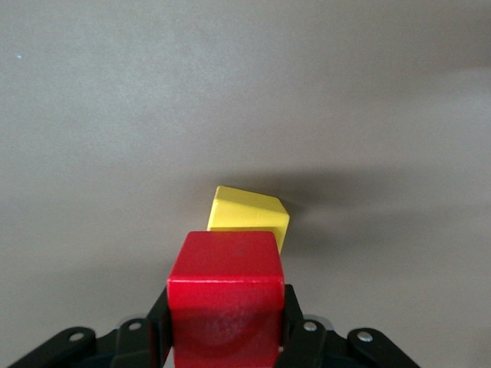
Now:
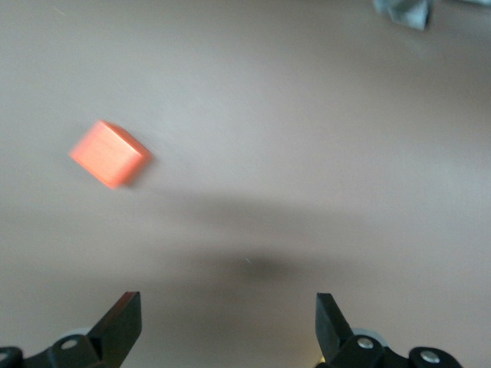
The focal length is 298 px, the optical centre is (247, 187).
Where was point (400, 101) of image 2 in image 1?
out of view
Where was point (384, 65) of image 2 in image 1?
out of view
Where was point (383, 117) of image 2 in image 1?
out of view
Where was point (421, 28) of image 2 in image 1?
out of view
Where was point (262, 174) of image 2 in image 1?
out of view
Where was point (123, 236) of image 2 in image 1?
out of view
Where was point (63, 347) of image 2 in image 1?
on the gripper
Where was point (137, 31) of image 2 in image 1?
out of view
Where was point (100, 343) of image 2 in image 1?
on the gripper
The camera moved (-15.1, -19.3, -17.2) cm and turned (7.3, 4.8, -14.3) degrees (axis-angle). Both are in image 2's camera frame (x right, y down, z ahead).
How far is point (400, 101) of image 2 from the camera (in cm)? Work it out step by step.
In image 1: out of view, so can't triangulate
Depth ≈ 37.4 cm
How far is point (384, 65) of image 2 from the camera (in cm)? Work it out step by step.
In image 1: out of view, so can't triangulate
Depth ≈ 36.7 cm
